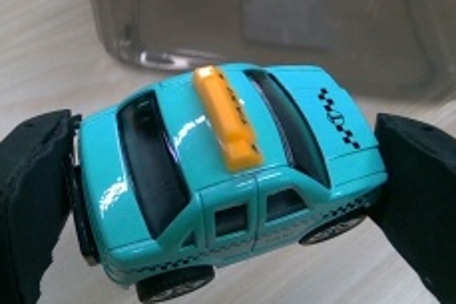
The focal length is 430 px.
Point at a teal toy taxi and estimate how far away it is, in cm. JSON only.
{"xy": [231, 169], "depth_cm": 7.8}
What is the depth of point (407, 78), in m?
0.240
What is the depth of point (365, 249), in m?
0.185
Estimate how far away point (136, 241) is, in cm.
7.8
